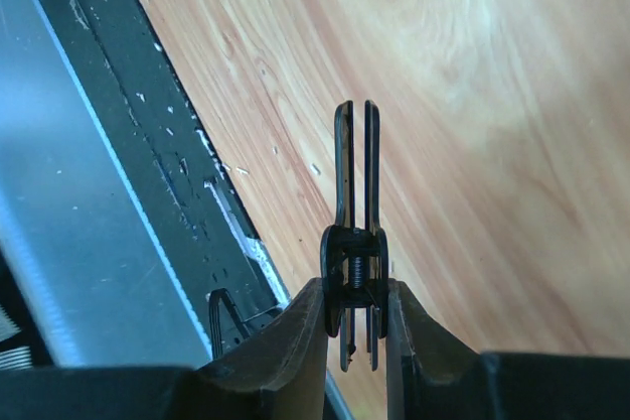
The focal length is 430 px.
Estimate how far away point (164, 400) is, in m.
0.034
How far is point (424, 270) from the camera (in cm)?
23.0
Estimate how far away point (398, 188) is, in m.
0.226
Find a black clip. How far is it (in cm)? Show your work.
Position in the image: (354, 251)
Edges: (323, 236), (384, 236)
Size in the image = 384 − 323 = 61 px
True size ≈ 1.9 cm
Depth = focal length × true size / size in the image = 430 × 1.9 / 61 = 13.4 cm
